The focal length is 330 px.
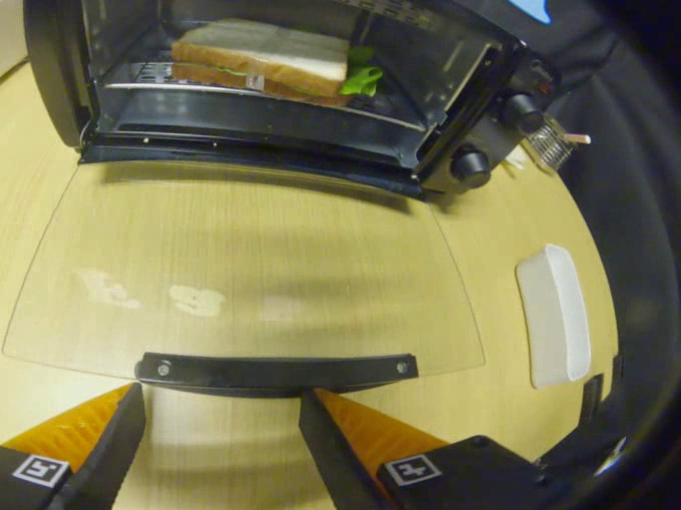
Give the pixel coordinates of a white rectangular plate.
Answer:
(554, 317)

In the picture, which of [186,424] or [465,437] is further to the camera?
[465,437]

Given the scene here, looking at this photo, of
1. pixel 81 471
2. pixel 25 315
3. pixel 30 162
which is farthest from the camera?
pixel 30 162

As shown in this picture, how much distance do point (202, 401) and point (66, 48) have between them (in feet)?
0.781

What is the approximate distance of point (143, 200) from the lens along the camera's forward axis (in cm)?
19.5

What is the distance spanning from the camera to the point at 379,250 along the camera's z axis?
25.0 centimetres

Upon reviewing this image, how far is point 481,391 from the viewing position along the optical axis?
0.216m

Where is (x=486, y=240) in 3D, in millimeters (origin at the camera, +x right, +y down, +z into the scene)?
(155, -17, 318)

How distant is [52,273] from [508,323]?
0.357m

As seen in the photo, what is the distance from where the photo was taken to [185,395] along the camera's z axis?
139mm

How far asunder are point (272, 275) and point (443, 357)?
13.9 cm

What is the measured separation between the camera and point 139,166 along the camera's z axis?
208 millimetres

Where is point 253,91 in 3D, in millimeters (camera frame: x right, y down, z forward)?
(-45, -114, 172)

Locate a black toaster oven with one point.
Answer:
(55, 62)

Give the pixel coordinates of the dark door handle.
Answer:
[277, 372]

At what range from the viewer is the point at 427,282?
252 millimetres

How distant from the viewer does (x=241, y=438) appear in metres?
0.137

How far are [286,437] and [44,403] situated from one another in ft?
0.435

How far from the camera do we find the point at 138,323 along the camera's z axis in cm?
15.1
